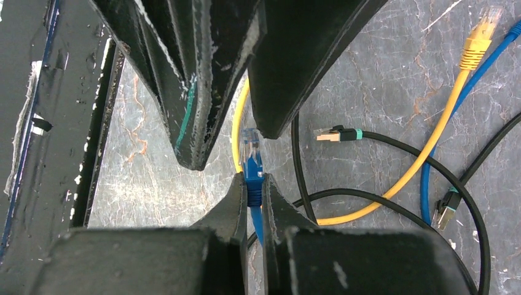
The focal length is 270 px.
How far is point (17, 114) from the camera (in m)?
0.263
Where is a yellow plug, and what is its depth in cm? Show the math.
Location: (478, 41)
Endpoints: (471, 32), (490, 43)
Apparent span = √((490 - 471)² + (43 - 32)²) = 22 px
Real span ≈ 1.5 cm
Depth = focal length × real span / apparent span = 270 × 1.5 / 22 = 18.4 cm
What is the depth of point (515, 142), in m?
0.253
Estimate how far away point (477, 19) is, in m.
0.260
